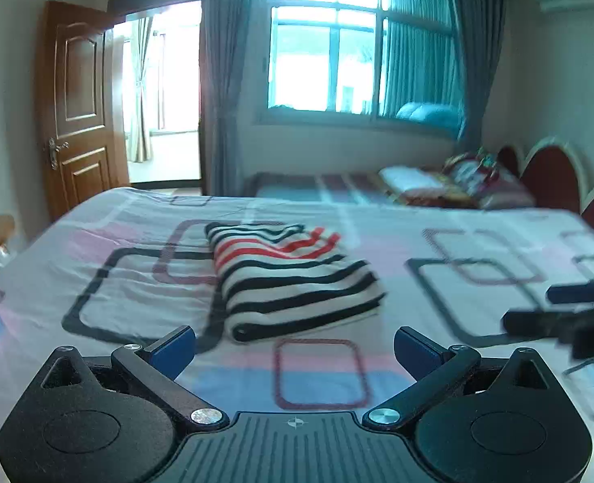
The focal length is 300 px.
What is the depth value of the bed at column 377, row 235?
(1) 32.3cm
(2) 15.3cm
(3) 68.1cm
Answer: 3
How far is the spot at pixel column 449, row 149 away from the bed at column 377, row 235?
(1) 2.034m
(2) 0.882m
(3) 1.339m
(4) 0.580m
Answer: 1
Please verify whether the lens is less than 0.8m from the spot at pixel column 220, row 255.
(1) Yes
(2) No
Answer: 1
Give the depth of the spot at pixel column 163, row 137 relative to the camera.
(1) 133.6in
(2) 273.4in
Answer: 1
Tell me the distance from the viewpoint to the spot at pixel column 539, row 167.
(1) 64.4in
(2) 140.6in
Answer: 1
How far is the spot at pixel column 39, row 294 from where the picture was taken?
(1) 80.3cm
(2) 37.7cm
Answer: 2
